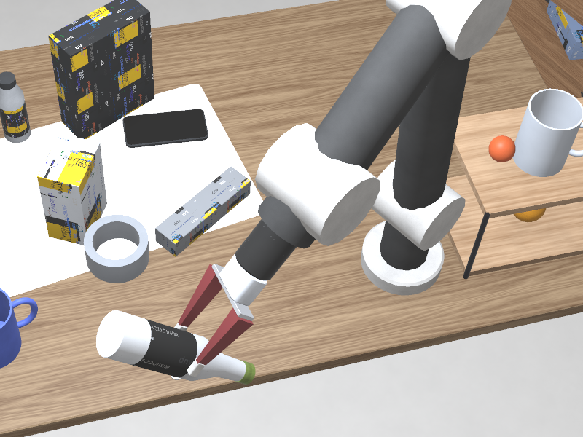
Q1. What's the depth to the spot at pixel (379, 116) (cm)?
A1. 132 cm

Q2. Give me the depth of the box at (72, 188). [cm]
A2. 172 cm

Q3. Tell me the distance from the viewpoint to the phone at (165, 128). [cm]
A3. 200 cm

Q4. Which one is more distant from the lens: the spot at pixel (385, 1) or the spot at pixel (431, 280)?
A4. the spot at pixel (385, 1)

